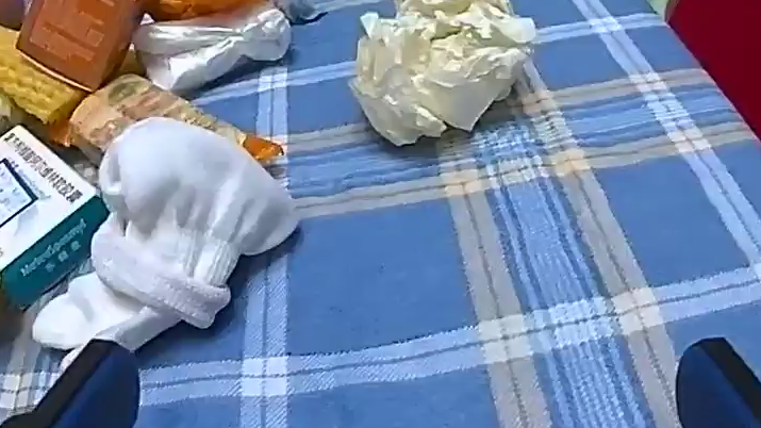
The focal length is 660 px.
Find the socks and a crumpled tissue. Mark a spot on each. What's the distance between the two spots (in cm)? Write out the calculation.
Socks: pixel (180, 236), depth ≈ 18.0 cm
Crumpled tissue: pixel (433, 59), depth ≈ 22.9 cm
Gap across the image ≈ 9.4 cm
Depth gap = 22.9 - 18.0 = 4.9 cm
Total distance = √(gap across the image² + depth gap²) = √(9.4² + 4.9²) = 10.6 cm
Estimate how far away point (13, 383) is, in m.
0.176
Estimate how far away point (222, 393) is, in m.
0.170
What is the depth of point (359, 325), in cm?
18.4
